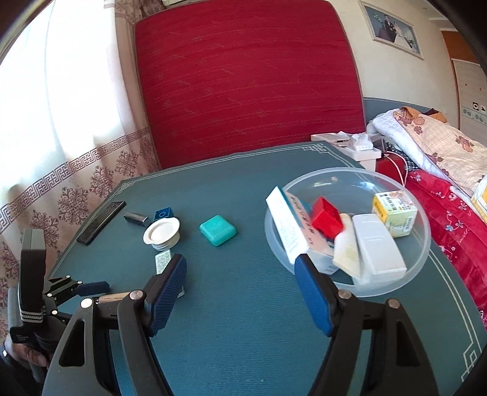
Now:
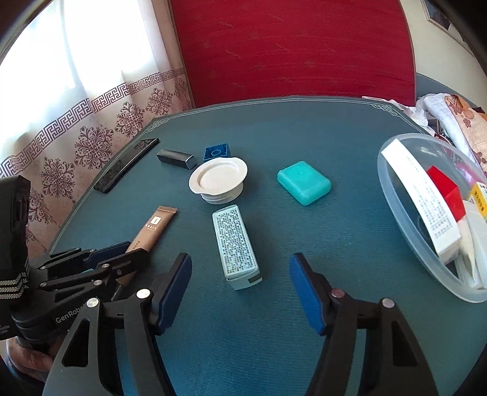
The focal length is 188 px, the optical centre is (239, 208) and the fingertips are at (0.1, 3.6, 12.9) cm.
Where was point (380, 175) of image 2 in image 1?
[266, 216]
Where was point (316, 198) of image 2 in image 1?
[224, 240]
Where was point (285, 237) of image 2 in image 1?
[201, 268]
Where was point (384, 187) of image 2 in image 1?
[266, 225]
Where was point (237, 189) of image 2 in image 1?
[173, 239]
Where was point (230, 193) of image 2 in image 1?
[169, 242]
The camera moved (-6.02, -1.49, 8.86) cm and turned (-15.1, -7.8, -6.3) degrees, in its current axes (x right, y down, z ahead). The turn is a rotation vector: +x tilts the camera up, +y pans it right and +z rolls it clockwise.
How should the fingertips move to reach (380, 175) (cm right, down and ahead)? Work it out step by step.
Same point in image 1: (266, 216)
Lens distortion: too large to triangulate
Depth ≈ 13.5 cm
Right of the camera ≈ 13.0 cm
Down from the camera ≈ -3.0 cm
From the fingertips = (right, down, depth) − fingertips = (13.0, -3.0, 13.5) − (0.1, 3.6, 12.9) = (12.9, -6.6, 0.6) cm
Between the fingers? no
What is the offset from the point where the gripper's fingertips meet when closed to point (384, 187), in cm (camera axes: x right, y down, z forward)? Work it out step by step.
Same point in image 1: (266, 225)
Lens distortion: too large to triangulate
Depth ≈ 12.5 cm
Right of the camera ≈ 12.5 cm
Down from the camera ≈ -1.8 cm
From the fingertips = (right, down, depth) − fingertips = (12.5, -1.8, 12.5) − (0.1, 3.6, 12.9) = (12.4, -5.4, -0.4) cm
Between the fingers? no
